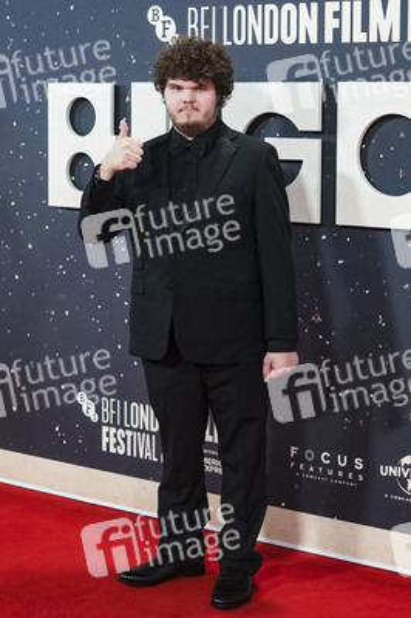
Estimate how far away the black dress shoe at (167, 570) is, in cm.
314.9
